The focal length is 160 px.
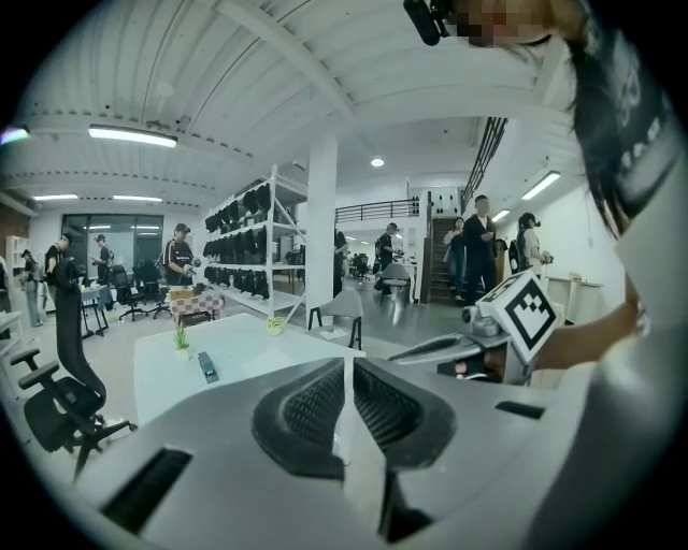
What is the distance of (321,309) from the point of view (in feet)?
5.38

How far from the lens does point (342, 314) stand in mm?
1553

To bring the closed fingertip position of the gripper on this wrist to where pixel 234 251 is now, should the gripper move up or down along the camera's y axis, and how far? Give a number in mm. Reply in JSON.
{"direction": "up", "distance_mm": 360}

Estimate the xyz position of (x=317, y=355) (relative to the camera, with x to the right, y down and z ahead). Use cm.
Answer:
(-10.0, 28.4, 55.0)

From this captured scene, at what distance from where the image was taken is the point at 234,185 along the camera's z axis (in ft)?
9.70

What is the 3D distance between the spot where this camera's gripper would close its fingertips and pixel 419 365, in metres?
0.09

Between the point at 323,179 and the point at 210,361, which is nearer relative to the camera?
the point at 210,361

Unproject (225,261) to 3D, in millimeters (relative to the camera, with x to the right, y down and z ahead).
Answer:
(-1893, -242, 2210)

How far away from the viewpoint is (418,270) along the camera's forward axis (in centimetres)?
303.4

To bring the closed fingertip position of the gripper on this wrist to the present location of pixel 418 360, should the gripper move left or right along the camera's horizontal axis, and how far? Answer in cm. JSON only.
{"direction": "right", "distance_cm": 7.2}

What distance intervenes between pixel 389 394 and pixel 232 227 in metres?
2.75

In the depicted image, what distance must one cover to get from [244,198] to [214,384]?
1671 millimetres

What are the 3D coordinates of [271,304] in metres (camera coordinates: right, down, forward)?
(-0.705, 0.265, 1.456)

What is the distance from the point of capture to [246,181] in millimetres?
2840

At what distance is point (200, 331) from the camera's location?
0.60 m

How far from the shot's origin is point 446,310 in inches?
102.21

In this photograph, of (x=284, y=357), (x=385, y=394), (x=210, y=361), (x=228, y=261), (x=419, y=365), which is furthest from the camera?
(x=228, y=261)

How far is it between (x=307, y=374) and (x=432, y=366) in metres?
0.14

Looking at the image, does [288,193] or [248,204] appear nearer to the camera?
[248,204]

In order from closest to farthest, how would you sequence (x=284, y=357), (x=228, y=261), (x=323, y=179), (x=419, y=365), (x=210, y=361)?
(x=419, y=365) < (x=210, y=361) < (x=284, y=357) < (x=323, y=179) < (x=228, y=261)

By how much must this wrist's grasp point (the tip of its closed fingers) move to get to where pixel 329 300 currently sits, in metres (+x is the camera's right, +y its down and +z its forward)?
(-0.193, 0.220, 1.754)

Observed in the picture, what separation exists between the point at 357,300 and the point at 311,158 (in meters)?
1.73

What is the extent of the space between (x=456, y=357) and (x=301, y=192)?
78.47 inches

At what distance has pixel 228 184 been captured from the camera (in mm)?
2867

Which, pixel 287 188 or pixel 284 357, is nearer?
pixel 284 357

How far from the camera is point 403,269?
267.2 centimetres

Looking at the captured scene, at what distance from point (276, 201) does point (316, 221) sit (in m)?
0.47
